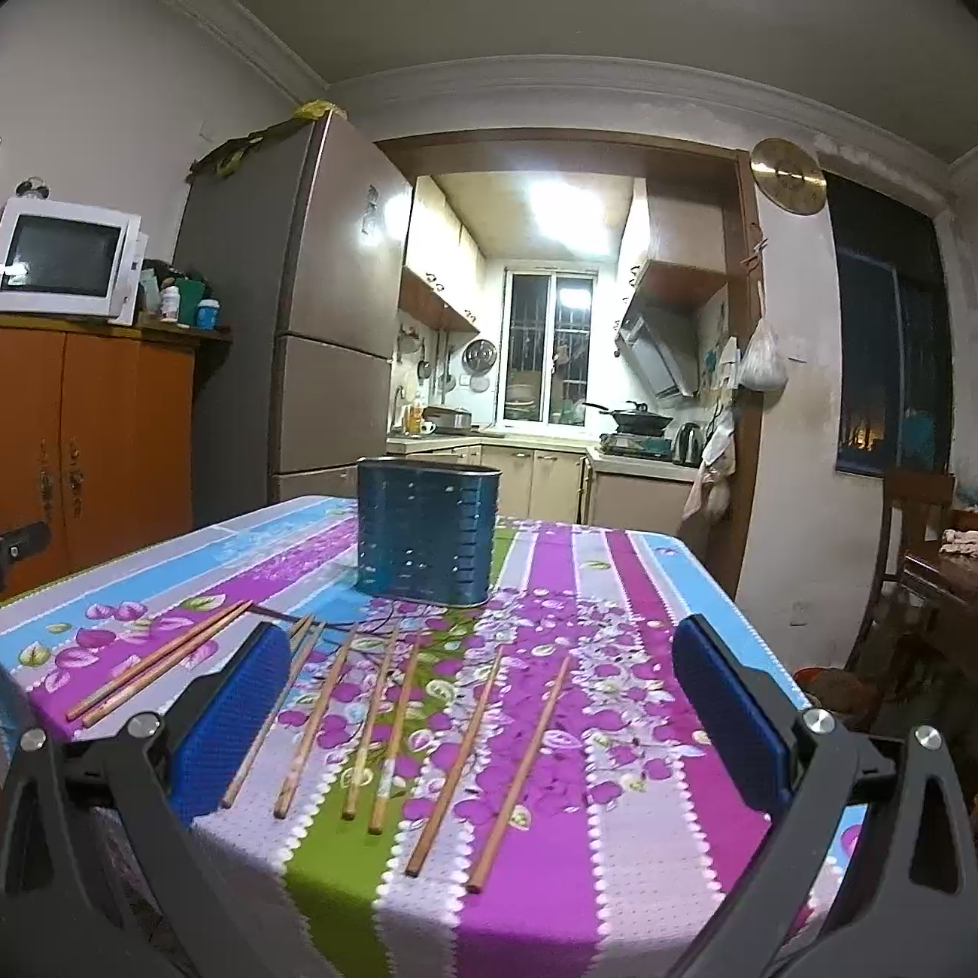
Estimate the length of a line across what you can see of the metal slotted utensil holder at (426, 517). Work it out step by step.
Real size ≈ 14.1 cm
Edge pixels: (358, 525), (493, 537)
Size in the image = √((493 - 358)² + (537 - 525)²) = 136 px
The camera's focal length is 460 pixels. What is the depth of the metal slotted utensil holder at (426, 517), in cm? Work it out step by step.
Distance = focal length · real size / size in the image = 460 · 14.1 / 136 = 47.7 cm
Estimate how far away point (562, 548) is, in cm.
71.8
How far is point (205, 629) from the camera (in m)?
0.350
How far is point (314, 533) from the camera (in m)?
0.690
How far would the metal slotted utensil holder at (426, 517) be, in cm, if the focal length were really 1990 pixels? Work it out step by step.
Distance = focal length · real size / size in the image = 1990 · 14.1 / 136 = 206.3 cm
